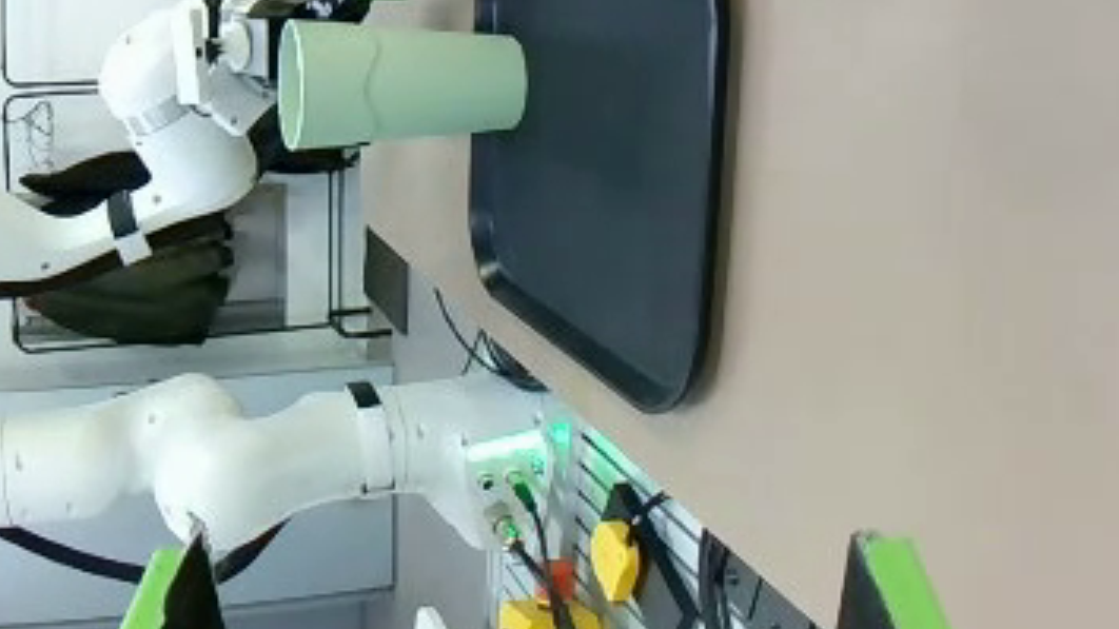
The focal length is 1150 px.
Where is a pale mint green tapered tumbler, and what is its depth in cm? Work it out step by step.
Pixel: (358, 86)
Endpoints: (279, 86), (526, 86)
Size in pixels = 526 - 279 = 247 px
Real size ≈ 16.5 cm
Depth = focal length * real size / size in pixels = 1150 * 16.5 / 247 = 76.8 cm
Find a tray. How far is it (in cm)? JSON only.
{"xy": [599, 197], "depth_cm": 67.7}
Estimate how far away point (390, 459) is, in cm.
108.8
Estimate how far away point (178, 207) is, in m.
0.997
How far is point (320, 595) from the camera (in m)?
4.653
